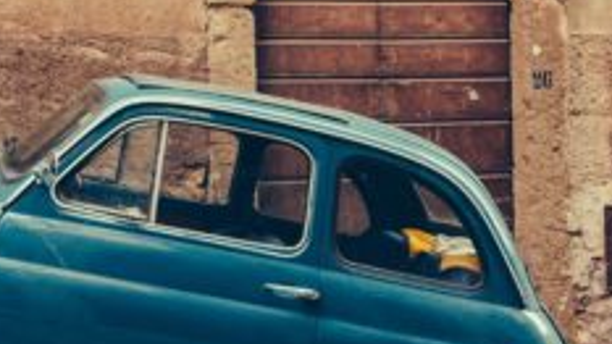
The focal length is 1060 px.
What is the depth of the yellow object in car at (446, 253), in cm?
421.9
